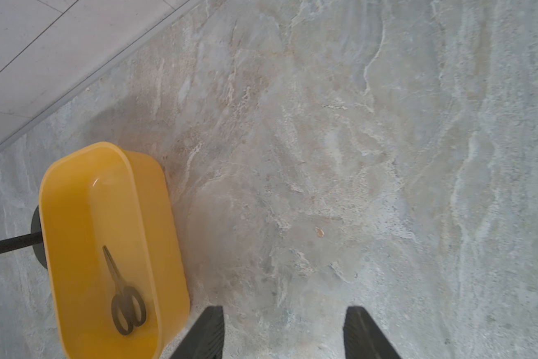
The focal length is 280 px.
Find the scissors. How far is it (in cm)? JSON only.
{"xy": [123, 306], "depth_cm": 39.0}
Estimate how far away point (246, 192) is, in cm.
33.7
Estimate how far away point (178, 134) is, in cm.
37.3
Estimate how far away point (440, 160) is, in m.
0.267
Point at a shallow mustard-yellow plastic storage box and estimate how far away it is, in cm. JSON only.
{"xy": [104, 196], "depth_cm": 41.2}
